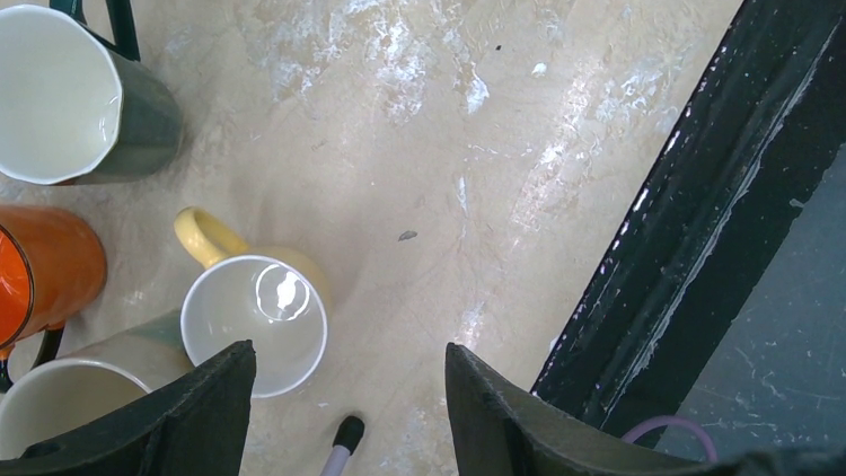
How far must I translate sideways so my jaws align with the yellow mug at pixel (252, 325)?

8.4 cm to the left

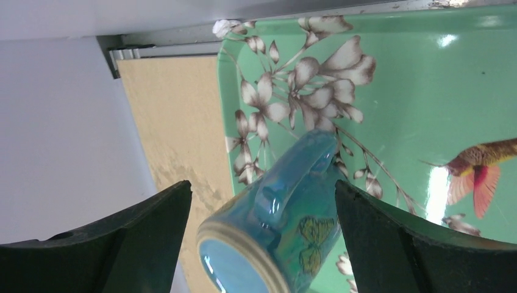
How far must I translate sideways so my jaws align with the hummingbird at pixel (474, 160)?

13.7 cm to the right

